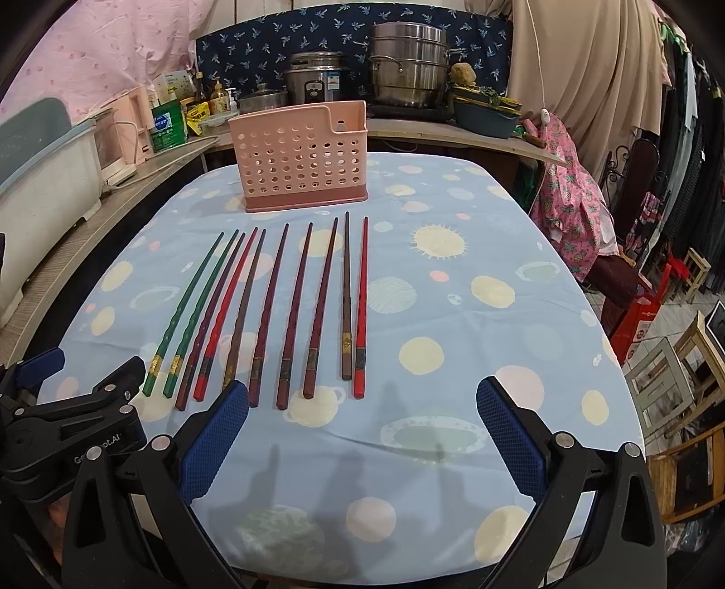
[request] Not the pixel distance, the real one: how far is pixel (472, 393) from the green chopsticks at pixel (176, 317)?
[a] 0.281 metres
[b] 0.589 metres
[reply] a
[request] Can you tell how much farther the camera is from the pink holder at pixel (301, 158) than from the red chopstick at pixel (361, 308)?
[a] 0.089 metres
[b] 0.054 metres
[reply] a
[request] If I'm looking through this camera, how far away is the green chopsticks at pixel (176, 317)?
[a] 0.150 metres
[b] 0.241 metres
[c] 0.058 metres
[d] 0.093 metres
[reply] b
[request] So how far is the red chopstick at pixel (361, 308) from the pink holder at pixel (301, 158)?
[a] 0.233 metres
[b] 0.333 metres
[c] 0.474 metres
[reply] a
